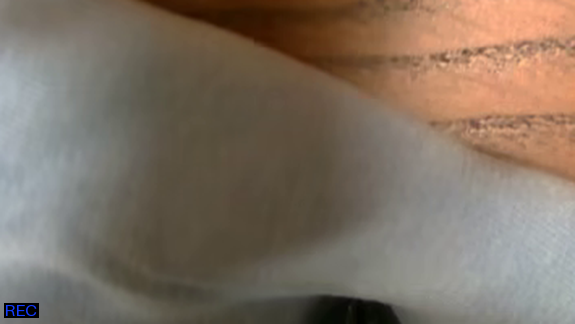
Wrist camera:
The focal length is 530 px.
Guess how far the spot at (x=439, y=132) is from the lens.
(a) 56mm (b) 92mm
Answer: (b) 92mm
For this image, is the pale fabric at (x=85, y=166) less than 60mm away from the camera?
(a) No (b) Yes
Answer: (a) No
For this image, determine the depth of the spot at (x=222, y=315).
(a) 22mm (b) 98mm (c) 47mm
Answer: (b) 98mm
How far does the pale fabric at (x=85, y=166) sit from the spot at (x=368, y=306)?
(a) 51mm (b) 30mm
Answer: (a) 51mm
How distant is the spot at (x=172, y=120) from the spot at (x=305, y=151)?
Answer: 22mm
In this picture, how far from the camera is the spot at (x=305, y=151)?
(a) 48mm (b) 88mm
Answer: (b) 88mm
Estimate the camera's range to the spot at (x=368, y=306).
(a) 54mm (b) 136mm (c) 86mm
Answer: (c) 86mm
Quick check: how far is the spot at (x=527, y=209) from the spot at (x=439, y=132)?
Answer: 20mm
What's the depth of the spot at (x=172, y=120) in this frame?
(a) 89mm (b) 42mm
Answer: (a) 89mm
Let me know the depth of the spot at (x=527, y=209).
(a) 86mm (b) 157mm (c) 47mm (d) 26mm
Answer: (a) 86mm
